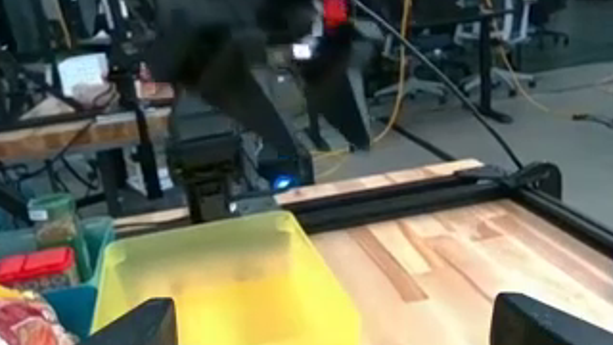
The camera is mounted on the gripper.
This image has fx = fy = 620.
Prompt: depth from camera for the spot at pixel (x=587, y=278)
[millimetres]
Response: 570

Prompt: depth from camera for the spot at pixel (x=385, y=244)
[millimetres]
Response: 698

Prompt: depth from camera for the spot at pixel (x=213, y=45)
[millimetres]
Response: 369

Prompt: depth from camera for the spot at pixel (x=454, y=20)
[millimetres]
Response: 4532

